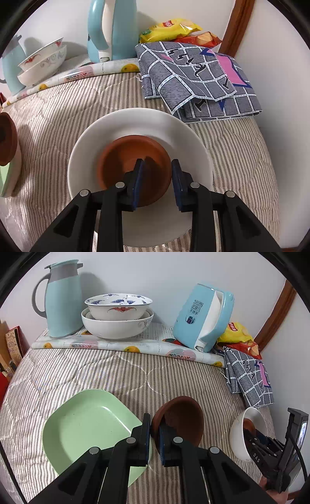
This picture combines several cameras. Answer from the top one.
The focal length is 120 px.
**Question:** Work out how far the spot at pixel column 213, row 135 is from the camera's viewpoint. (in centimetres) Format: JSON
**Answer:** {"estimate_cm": 18.0}

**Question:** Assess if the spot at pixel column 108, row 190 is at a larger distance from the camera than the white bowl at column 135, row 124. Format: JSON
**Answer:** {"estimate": false}

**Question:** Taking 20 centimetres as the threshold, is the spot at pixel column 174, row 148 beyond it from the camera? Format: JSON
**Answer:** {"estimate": false}

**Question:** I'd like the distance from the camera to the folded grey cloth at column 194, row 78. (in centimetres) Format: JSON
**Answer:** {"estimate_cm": 18.9}

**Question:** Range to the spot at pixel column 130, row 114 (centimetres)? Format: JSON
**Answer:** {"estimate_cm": 11.1}

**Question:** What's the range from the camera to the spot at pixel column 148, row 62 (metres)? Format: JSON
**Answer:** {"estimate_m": 0.169}

